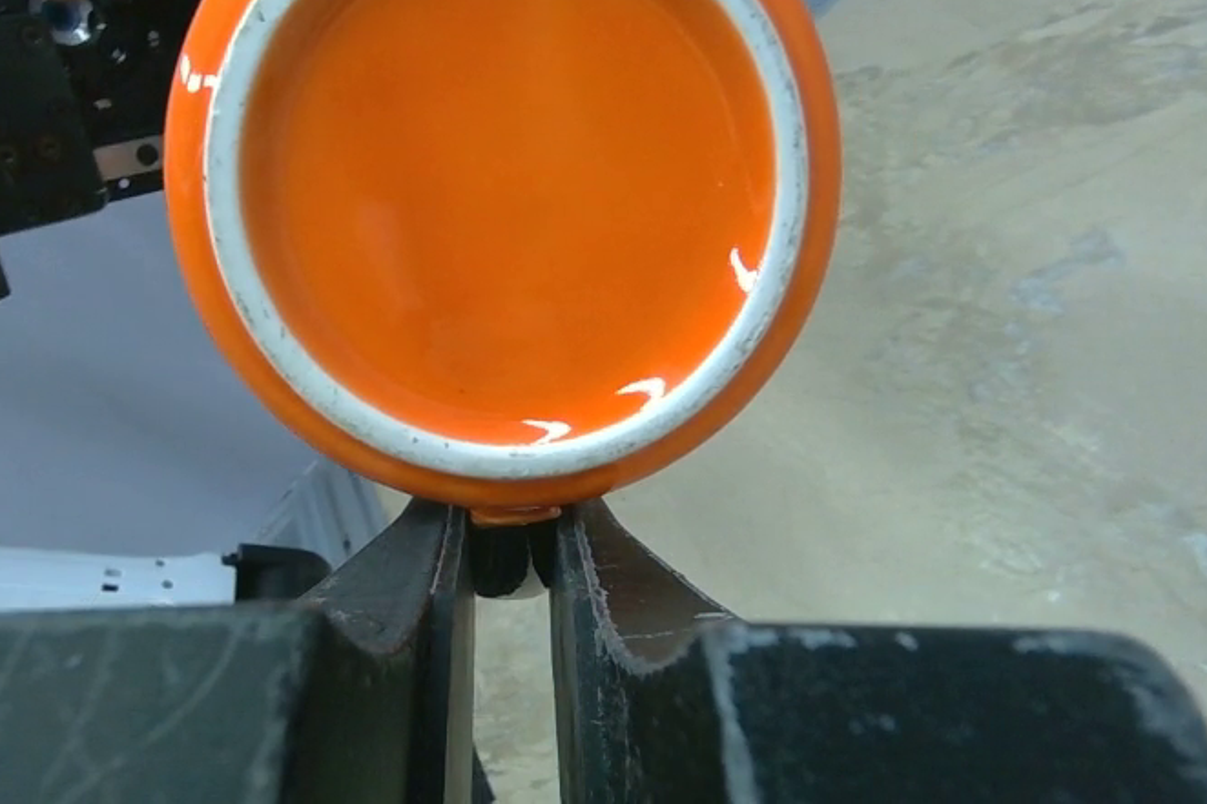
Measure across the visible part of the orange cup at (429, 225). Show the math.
Actual size ≈ 8.0 cm
Edges: (172, 225), (834, 225)
Apparent size = 834 - 172 = 662 px
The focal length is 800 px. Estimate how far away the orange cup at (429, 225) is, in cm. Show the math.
Distance from the camera = focal length · actual size / apparent size = 800 · 8.0 / 662 = 9.7 cm
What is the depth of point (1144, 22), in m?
0.478
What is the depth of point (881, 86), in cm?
59.3
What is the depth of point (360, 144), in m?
0.101
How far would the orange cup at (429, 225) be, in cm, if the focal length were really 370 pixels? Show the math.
Distance from the camera = focal length · actual size / apparent size = 370 · 8.0 / 662 = 4.5 cm
